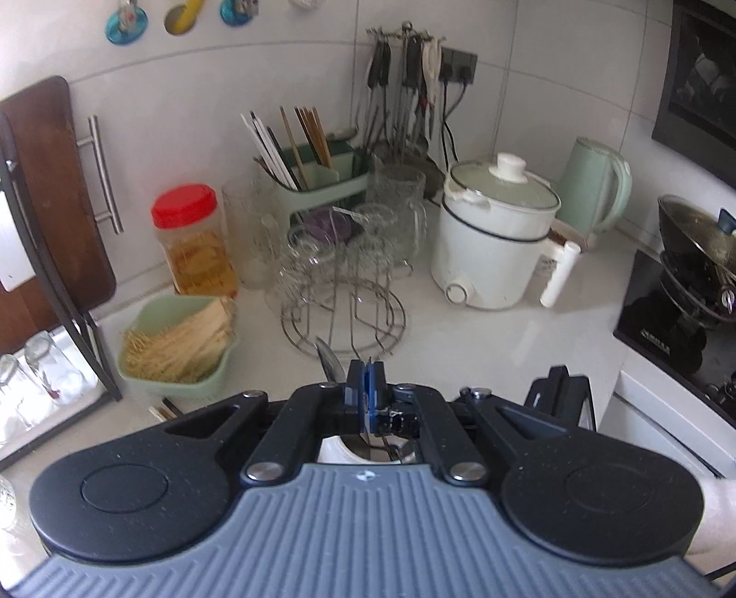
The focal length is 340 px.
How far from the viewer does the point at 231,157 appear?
1.532ft

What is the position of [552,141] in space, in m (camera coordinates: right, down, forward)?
(0.567, -0.452, 0.871)

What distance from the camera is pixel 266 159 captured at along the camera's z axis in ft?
1.387

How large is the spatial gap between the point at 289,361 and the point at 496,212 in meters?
0.318

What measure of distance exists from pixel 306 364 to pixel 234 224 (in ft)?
0.718

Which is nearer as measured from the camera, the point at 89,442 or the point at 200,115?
the point at 89,442

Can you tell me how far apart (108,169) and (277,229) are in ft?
0.838

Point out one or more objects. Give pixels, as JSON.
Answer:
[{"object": "white jar", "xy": [338, 453]}]

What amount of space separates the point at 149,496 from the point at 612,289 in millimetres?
769

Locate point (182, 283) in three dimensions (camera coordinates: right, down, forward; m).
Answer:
(-0.252, -0.009, 0.425)

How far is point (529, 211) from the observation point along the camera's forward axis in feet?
1.292

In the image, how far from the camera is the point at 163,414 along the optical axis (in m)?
0.327

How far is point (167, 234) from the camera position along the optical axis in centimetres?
38.0

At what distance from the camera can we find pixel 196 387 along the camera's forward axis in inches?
11.81

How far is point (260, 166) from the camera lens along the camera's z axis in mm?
482

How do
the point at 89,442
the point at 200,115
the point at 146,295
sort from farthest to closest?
the point at 146,295 → the point at 200,115 → the point at 89,442

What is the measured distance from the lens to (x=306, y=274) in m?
0.404

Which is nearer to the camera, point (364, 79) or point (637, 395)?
point (637, 395)
